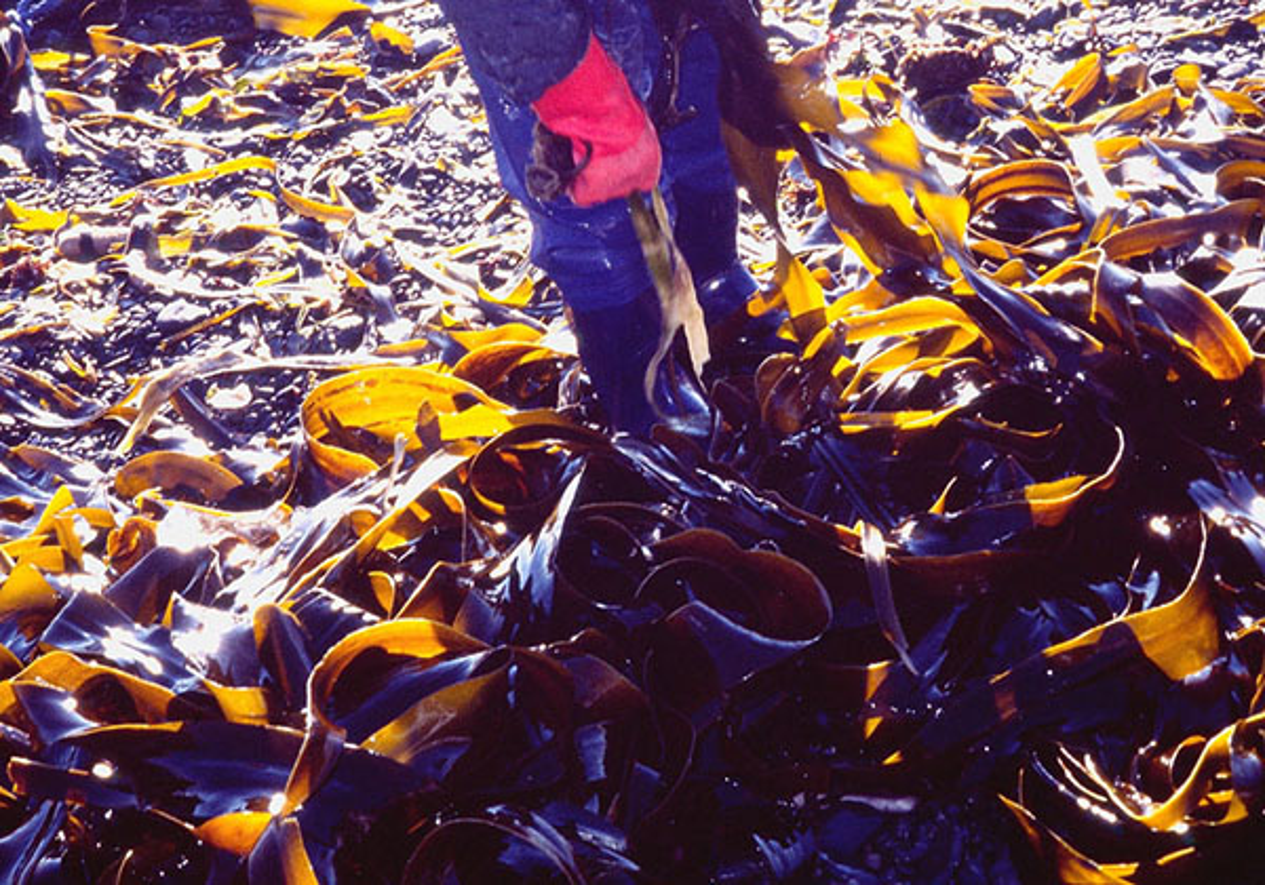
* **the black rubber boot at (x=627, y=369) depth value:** 186 centimeters.
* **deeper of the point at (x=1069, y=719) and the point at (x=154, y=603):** The point at (x=154, y=603).
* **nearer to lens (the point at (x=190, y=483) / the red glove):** The red glove.
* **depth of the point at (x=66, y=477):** 206 centimeters.
